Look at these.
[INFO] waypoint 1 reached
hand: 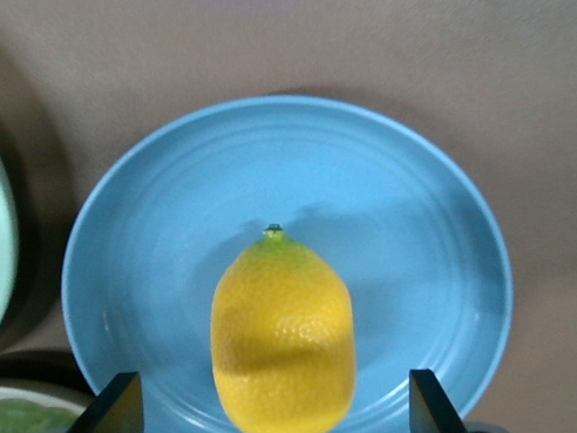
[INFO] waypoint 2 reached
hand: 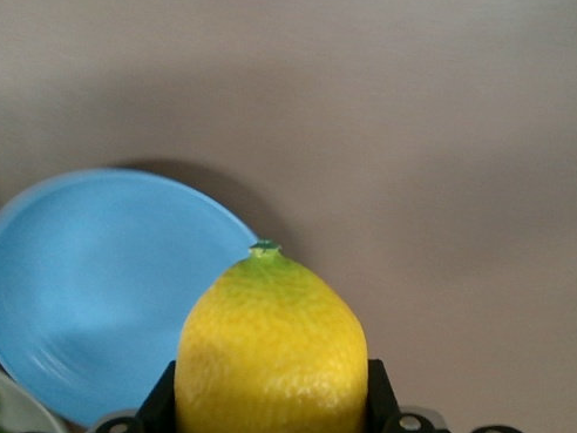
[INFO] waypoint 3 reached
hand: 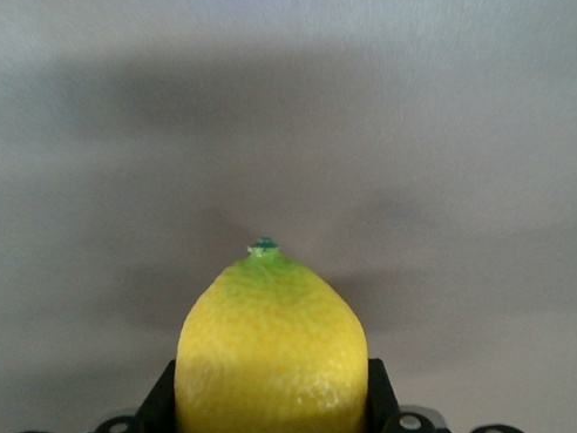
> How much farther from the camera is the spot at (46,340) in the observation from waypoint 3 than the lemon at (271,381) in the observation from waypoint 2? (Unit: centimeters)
10.0 centimeters
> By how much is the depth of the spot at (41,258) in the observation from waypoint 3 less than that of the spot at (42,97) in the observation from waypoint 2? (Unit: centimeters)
8.0 centimeters
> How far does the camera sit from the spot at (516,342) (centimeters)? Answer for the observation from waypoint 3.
around 20.2 centimeters
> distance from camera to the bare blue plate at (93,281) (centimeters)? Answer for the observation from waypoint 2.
around 30.9 centimeters
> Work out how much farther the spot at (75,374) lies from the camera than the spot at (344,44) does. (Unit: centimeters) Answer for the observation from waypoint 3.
around 6.2 centimeters
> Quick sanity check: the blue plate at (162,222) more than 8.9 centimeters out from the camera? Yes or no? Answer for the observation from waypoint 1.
yes
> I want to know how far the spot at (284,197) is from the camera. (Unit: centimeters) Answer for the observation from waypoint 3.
around 18.3 centimeters
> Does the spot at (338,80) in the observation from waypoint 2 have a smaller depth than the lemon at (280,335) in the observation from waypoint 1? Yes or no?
no
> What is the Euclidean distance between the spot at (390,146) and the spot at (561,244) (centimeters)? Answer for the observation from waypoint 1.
around 10.2 centimeters
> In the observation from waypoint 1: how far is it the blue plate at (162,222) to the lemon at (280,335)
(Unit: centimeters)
around 7.8 centimeters
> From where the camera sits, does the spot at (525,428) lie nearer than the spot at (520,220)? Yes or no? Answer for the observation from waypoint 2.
no
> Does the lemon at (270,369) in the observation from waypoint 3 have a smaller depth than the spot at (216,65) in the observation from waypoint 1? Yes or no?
yes
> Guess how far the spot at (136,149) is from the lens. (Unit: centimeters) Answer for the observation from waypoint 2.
around 29.0 centimeters
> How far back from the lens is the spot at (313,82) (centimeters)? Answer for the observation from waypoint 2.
around 27.2 centimeters
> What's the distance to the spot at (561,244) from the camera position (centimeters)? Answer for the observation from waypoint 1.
around 21.2 centimeters
